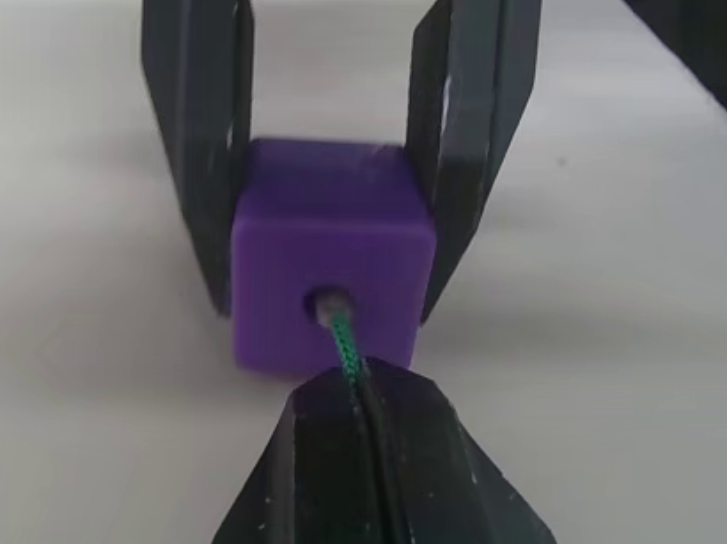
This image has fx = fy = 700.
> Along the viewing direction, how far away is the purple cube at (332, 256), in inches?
Looks like 4.0 inches.
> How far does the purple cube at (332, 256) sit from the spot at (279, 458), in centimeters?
3.9 centimeters
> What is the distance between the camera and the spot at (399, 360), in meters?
Estimated at 0.112 meters.
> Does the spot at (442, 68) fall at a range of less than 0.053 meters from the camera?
no
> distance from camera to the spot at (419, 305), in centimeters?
10.9 centimeters.
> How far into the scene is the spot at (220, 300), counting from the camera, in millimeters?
112 millimeters or so.
